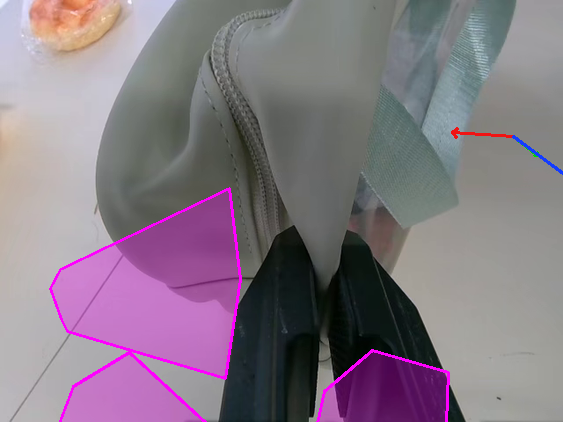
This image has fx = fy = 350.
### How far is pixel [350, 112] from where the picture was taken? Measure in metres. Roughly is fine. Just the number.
0.07

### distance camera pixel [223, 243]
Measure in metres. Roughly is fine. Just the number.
0.11

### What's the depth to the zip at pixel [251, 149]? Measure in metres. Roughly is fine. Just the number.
0.08

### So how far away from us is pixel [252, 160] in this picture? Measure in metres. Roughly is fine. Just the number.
0.09

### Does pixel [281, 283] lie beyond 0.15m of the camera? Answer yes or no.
no

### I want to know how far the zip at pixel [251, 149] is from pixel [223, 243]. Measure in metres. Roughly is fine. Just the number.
0.04

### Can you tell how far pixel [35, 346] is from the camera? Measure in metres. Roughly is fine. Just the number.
0.24

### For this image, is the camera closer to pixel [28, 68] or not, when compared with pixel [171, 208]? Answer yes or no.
no

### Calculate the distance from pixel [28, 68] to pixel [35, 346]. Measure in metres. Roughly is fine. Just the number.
0.32

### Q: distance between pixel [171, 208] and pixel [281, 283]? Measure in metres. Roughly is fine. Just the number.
0.05

